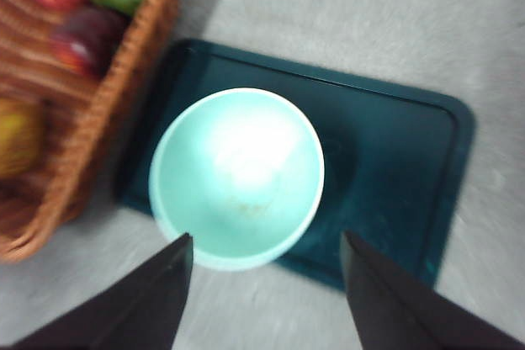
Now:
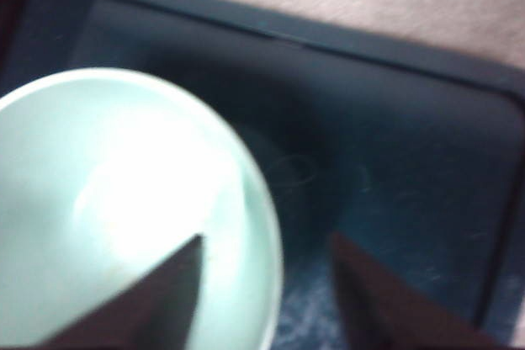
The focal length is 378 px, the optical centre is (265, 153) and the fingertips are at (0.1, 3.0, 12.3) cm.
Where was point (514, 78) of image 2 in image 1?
[443, 100]
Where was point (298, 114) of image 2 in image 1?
[331, 119]
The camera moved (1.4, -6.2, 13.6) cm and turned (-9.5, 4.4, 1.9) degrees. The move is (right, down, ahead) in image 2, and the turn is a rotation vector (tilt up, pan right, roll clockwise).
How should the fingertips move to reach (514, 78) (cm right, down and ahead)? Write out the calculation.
Same point in image 1: (443, 100)
Lens distortion: small
Without the rotation = (443, 100) rotated by (9.5, -4.4, -1.9) degrees = (412, 31)
Parallax in x = 412 - 514 = -102 px
Pixels from centre = 412 - 265 = 147 px
Depth = (focal length * move right - pixels from centre * move ahead) / parallax = (378 * 1.4 - 147 * 13.6) / (-102) = (529.2 - 1999.2) / (-102) = -1470 / (-102) = 14.4 cm
Right of the camera = (x - centre x) * depth / focal length = (514 - 265) * 14.4 / 378 = 9.5 cm
Down from the camera = (y - centre y) * depth / focal length = (78 - 153) * 14.4 / 378 = -2.9 cm
Offset = (right, down, depth) - fingertips = (9.5, -2.9, 14.4) - (0.1, 3.0, 12.3) = (9.4, -5.9, 2.1) cm
Is that point where the fingertips would close? no
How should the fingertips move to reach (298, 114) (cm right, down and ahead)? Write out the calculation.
Same point in image 1: (331, 119)
Lens distortion: small
Without the rotation = (331, 119) rotated by (9.5, -4.4, -1.9) degrees = (301, 53)
Parallax in y = 53 - 114 = -61 px
Pixels from centre = 53 - 153 = -100 px
Depth = (focal length * move down - pixels from centre * move ahead) / parallax = (378 * (-6.2) - (-100) * 13.6) / (-61) = (-2343.6 - (-1360)) / (-61) = -983.6 / (-61) = 16.1 cm
Right of the camera = (x - centre x) * depth / focal length = (298 - 265) * 16.1 / 378 = 1.4 cm
Down from the camera = (y - centre y) * depth / focal length = (114 - 153) * 16.1 / 378 = -1.7 cm
Offset = (right, down, depth) - fingertips = (1.4, -1.7, 16.1) - (0.1, 3.0, 12.3) = (1.3, -4.7, 3.8) cm
Is that point where the fingertips would close? no
